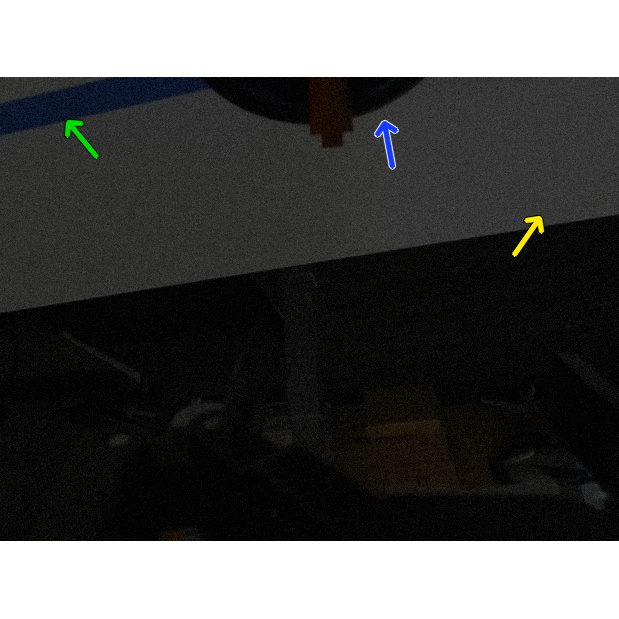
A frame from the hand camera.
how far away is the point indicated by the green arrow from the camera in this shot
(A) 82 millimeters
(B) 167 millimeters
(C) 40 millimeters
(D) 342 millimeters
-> D
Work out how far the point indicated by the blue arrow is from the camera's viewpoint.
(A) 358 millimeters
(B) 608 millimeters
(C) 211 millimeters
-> A
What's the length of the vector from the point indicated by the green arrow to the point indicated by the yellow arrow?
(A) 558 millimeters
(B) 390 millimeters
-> B
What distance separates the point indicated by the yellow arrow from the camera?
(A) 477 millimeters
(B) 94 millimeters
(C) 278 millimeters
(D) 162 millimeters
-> A
